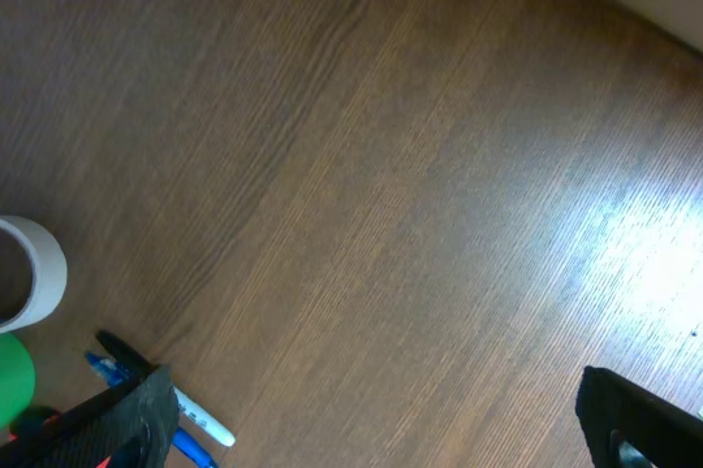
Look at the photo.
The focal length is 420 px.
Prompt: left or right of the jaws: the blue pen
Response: Left

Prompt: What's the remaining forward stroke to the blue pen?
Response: ~7.2 inches

